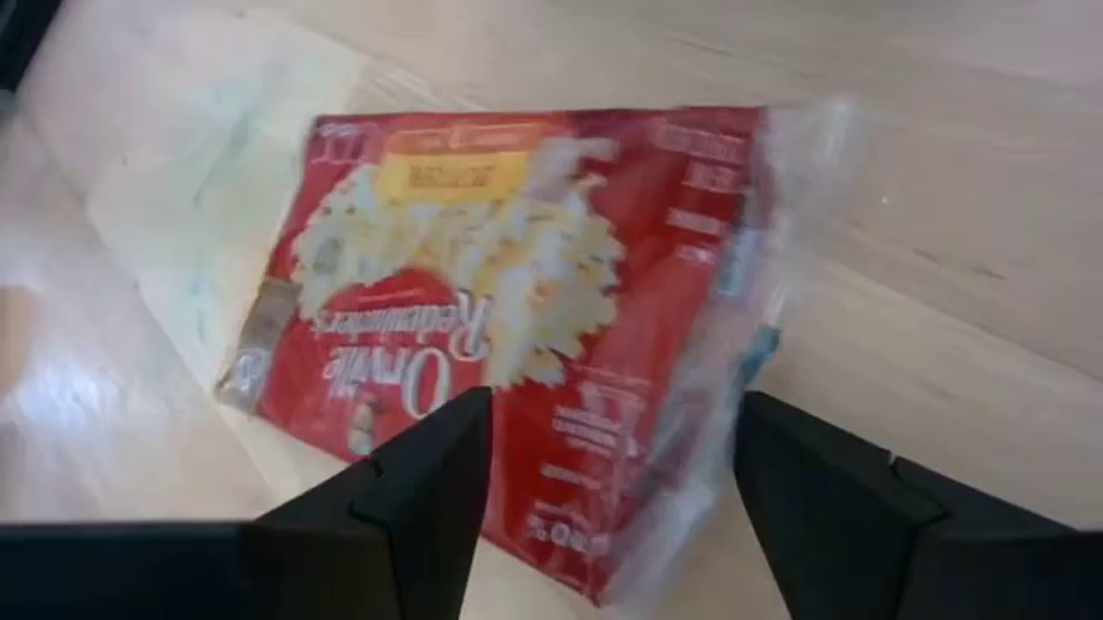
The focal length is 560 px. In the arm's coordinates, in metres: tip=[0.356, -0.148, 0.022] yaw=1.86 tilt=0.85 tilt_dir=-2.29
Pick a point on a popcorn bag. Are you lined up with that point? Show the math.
Popcorn bag: at (517, 328)
Where the gripper would land if it went straight down: (608, 407)
Gap right in the image ≈ -0.021 m
Gap up in the image ≈ 0.019 m
Image right, in the arm's axes = (cos(yaw), sin(yaw)) = (cos(1.86), sin(1.86)) = (-0.285, 0.958)
Image up, in the arm's axes = (-sin(yaw), cos(yaw)) = (-0.958, -0.285)
Move = gap right * image right + gap up * image up = -0.021 * (-0.285, 0.958) + 0.019 * (-0.958, -0.285) = (-0.012, -0.026) m
Goal = tip + move = (0.356, -0.148) + (-0.012, -0.026) = (0.344, -0.174) m
Distance to move = sqrt((-0.012)^2 + (-0.026)^2) = 0.029 m
Lined up (within 0.02 m)? 0.029 >= 0.02, so no
